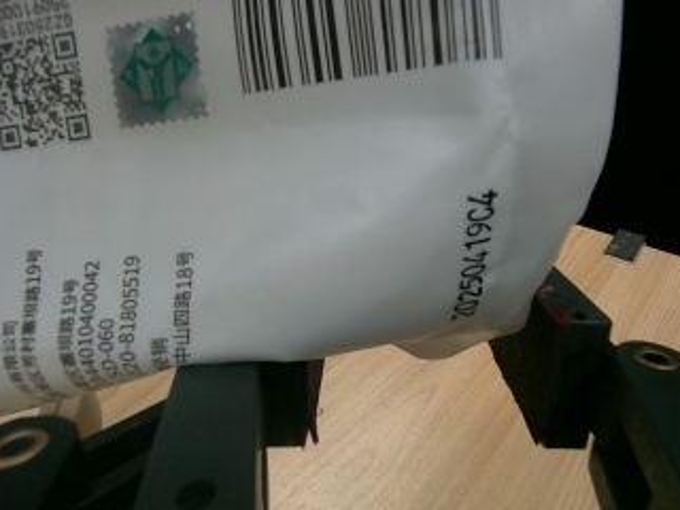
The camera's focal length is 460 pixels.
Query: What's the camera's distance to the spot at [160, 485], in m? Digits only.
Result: 0.047
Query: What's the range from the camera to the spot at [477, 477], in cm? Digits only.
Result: 19.2
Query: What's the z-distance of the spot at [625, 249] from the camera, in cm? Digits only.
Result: 33.9
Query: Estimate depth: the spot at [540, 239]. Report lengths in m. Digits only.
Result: 0.061
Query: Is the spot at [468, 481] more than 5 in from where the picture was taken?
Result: yes
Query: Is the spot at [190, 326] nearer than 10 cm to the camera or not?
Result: yes
